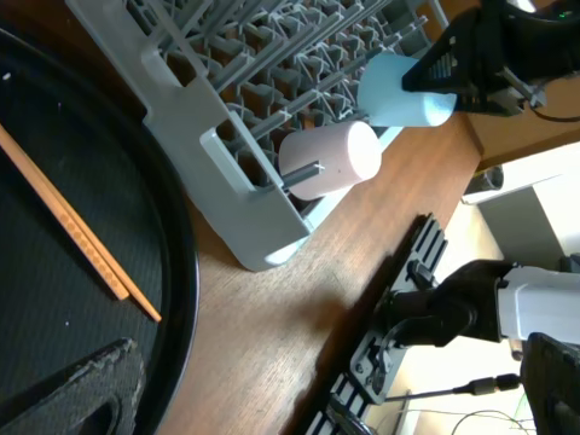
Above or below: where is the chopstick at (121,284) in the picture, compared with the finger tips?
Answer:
above
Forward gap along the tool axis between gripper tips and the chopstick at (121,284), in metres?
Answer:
0.169
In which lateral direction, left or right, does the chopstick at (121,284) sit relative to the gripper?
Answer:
left
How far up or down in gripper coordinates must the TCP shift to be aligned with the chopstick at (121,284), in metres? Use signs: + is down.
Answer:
0.101
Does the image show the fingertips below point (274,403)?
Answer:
no
